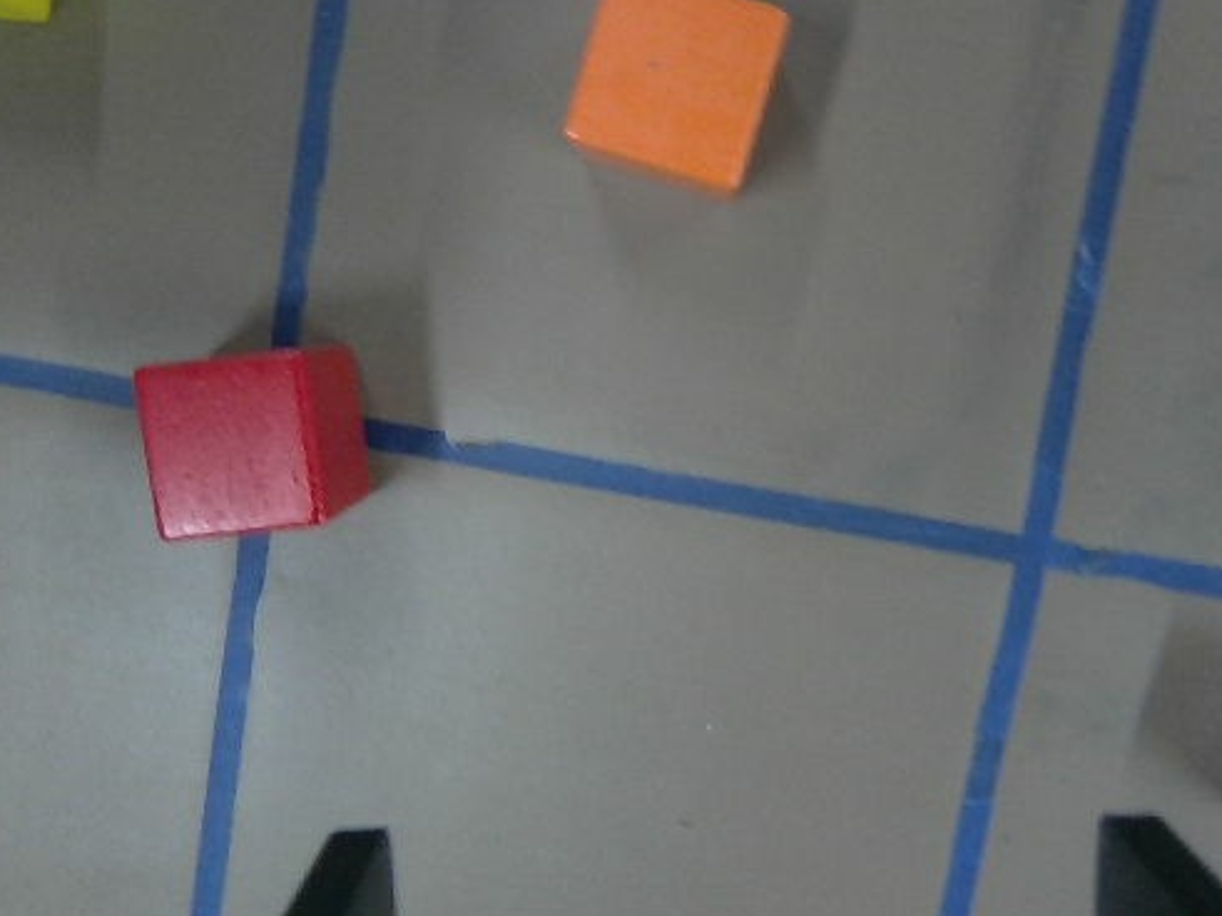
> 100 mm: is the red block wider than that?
no
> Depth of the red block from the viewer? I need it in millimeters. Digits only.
322
